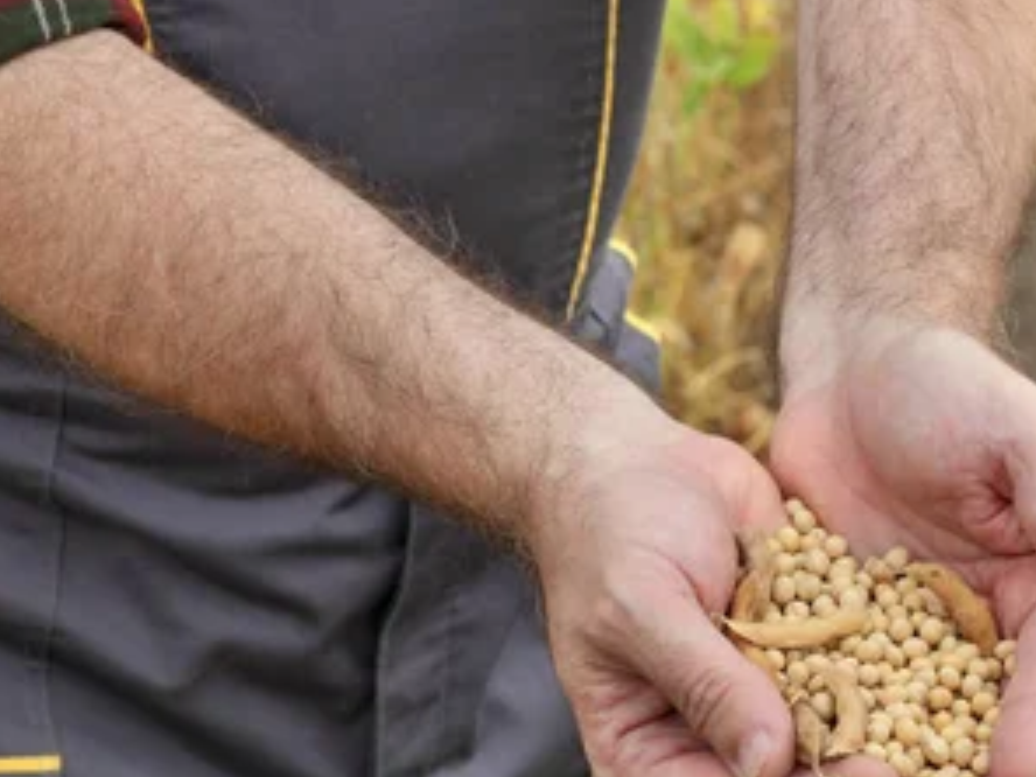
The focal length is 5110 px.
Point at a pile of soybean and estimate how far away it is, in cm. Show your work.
Location: (876, 656)
Endpoints: (750, 547), (985, 750)
Apparent span = √((985 − 750)² + (750 − 547)²) = 311 px
True span ≈ 9.3 cm
Depth = focal length × true span ÷ apparent span = 5110 × 9.3 ÷ 311 = 152.8 cm
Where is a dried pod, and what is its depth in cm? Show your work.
Location: (803, 631)
Endpoints: (736, 635), (869, 621)
Apparent span = √((869 − 736)² + (635 − 621)²) = 134 px
True span ≈ 3.9 cm
Depth = focal length × true span ÷ apparent span = 5110 × 3.9 ÷ 134 = 148.7 cm
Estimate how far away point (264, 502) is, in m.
1.579
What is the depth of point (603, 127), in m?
1.636
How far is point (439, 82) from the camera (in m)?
1.578
